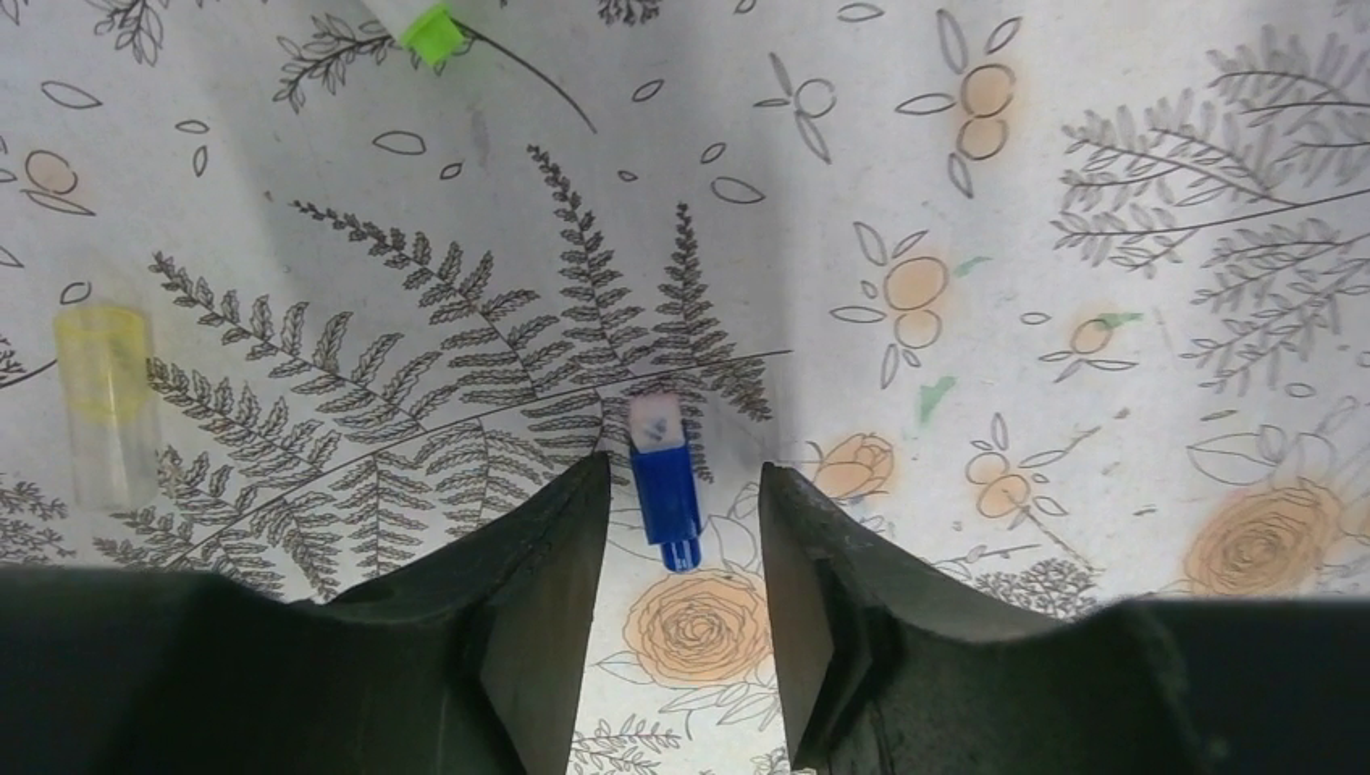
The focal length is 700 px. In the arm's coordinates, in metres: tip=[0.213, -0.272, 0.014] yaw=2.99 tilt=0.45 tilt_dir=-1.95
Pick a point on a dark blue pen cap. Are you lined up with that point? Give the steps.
Dark blue pen cap: at (663, 475)
Spot straight below the gripper: (677, 481)
Gap right in the picture ≈ -0.003 m
Gap up in the picture ≈ 0.002 m
Picture right, in the arm's axes = (cos(yaw), sin(yaw)) = (cos(2.99), sin(2.99)) = (-0.989, 0.151)
Picture up, in the arm's axes = (-sin(yaw), cos(yaw)) = (-0.151, -0.989)
Move = gap right · picture right + gap up · picture up = -0.003 · (-0.989, 0.151) + 0.002 · (-0.151, -0.989) = (0.003, -0.002) m
New position = tip + move = (0.213, -0.272) + (0.003, -0.002) = (0.216, -0.274) m
Distance to move = √(0.003² + (-0.002)²) = 0.004 m
Lined up (within 0.02 m)? 0.004 < 0.02, so yes
